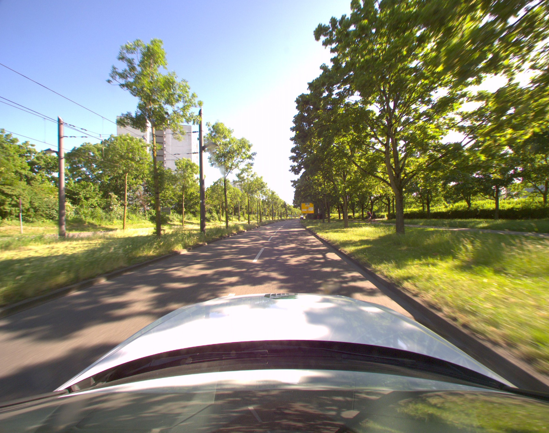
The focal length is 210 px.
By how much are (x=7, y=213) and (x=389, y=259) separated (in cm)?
3348

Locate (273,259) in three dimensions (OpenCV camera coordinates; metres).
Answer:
(-0.17, 1.54, 7.31)

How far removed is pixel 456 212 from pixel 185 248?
3792 centimetres

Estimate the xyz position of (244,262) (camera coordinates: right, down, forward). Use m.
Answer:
(-1.15, 1.56, 6.87)

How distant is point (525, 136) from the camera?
5000mm

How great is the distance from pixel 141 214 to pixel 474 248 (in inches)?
1859

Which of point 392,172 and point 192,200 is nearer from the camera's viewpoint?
point 392,172

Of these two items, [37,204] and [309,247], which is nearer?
[309,247]

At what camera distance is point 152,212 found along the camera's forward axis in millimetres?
40777

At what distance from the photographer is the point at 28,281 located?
376cm

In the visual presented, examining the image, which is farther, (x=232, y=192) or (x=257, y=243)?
(x=232, y=192)

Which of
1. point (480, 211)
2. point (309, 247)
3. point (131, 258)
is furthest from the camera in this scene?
point (480, 211)

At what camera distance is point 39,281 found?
3.99 m

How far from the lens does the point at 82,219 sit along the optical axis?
27.1m

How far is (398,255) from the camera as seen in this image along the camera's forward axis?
6.28 m

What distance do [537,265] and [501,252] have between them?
2.02 feet

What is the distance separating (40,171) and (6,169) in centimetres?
941

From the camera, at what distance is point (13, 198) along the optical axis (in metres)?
20.2

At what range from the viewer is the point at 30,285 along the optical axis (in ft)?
12.7

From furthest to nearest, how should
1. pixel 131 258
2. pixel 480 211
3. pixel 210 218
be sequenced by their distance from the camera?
pixel 210 218
pixel 480 211
pixel 131 258

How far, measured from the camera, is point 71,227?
81.9ft

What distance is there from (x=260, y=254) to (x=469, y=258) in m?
6.44

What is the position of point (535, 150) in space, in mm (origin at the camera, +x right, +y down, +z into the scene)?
(21251, -5303, 16999)
